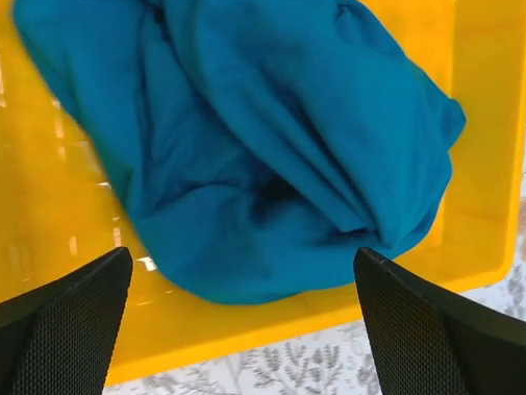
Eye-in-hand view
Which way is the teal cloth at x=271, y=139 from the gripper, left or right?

right

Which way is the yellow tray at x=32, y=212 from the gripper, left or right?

left

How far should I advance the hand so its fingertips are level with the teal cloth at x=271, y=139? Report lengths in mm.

80 mm along the approach axis.

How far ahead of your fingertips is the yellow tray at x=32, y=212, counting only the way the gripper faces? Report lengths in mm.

It's 65 mm.

